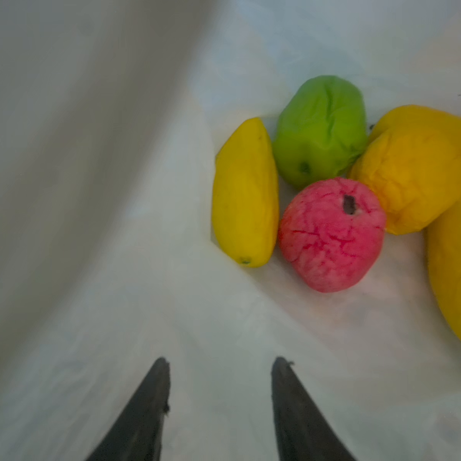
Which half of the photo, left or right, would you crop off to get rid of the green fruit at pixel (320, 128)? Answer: right
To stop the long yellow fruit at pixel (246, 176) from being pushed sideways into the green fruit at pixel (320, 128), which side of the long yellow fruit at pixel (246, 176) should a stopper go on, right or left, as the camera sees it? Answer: right
